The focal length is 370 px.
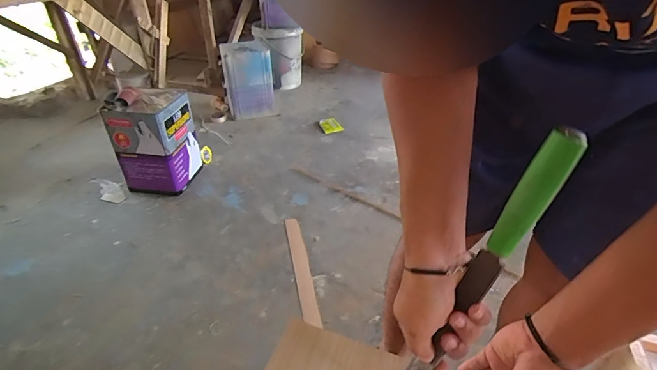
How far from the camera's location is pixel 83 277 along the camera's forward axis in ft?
3.486

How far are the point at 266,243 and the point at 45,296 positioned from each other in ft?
2.111

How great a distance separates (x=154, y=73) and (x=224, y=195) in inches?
33.34

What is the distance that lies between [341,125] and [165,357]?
4.200ft

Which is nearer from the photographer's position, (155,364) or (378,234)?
(155,364)

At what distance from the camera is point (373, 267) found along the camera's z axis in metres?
1.089

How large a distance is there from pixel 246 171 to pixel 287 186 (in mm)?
221

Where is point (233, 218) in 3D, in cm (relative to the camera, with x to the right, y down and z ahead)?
(-34.3, 12.2, 129.7)

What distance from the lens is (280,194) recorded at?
140.4 cm

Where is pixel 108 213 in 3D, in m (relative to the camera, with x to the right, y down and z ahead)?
(-0.810, 0.106, 1.307)

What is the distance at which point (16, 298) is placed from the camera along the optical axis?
1.000 metres

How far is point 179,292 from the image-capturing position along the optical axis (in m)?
1.000

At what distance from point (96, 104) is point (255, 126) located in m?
1.037

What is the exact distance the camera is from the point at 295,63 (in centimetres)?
220.4

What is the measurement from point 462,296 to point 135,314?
917 millimetres

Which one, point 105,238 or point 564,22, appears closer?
point 564,22

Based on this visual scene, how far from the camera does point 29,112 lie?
6.378 ft

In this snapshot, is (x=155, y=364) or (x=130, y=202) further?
(x=130, y=202)

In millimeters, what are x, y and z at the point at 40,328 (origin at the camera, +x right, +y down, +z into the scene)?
(-761, 379, 924)

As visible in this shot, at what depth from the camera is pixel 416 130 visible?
0.358 meters

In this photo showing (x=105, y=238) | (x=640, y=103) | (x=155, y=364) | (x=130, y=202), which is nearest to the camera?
(x=640, y=103)

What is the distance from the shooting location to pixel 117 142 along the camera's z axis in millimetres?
1313

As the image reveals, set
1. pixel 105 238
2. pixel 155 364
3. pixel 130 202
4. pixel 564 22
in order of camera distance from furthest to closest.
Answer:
pixel 130 202, pixel 105 238, pixel 155 364, pixel 564 22
